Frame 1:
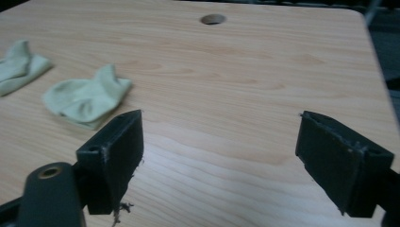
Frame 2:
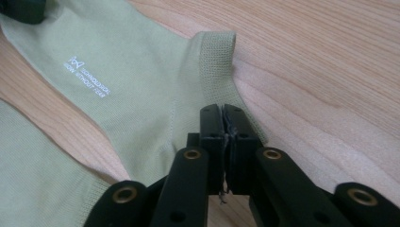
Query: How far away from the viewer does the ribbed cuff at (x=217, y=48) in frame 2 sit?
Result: The camera is 0.113 m from the ribbed cuff at (x=217, y=48) in frame 2.
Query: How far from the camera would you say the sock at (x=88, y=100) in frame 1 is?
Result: Estimated at 0.235 m.
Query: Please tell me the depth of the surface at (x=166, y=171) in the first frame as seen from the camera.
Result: It's roughly 0.182 m from the lens.
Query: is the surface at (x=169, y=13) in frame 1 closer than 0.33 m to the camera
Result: no
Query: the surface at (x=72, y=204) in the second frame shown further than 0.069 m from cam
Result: yes
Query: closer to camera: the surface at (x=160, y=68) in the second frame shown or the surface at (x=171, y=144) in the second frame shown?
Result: The surface at (x=171, y=144) in the second frame shown sits closer.
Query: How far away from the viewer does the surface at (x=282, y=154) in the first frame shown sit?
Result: 0.185 m from the camera.
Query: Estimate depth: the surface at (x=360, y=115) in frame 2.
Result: It's roughly 0.110 m from the lens.
